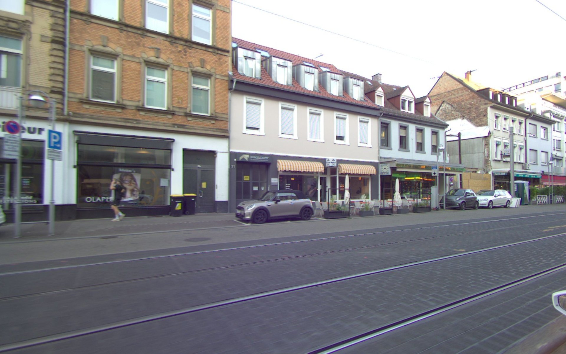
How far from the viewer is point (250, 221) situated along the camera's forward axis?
1270 centimetres

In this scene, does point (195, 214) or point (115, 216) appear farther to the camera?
point (195, 214)

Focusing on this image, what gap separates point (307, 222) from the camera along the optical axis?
11973mm

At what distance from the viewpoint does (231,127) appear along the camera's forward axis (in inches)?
662

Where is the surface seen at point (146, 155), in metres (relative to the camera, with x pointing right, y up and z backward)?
(-8.46, 1.42, -17.68)

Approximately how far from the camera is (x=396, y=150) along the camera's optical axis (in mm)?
24209

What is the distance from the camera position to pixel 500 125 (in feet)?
111

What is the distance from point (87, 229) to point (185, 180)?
6.11 metres

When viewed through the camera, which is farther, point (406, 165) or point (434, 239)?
point (406, 165)

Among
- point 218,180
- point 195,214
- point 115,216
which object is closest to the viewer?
point 115,216

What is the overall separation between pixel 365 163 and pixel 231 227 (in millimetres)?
13742

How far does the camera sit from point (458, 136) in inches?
1365

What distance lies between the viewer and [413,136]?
1003 inches

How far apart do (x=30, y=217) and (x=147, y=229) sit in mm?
5758

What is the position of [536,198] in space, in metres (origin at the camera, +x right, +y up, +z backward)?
(25.77, -1.93, -29.71)

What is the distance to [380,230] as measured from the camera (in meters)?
9.04

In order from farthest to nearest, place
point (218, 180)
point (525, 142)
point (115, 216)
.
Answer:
1. point (525, 142)
2. point (218, 180)
3. point (115, 216)

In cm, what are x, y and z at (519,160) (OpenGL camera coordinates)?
(2921, 228, -3616)

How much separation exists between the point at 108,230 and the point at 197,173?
6.41 m

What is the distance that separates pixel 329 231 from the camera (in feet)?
29.0

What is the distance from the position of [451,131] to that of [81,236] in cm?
3807

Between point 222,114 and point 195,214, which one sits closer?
point 195,214

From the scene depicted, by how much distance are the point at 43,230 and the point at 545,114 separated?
56267 millimetres
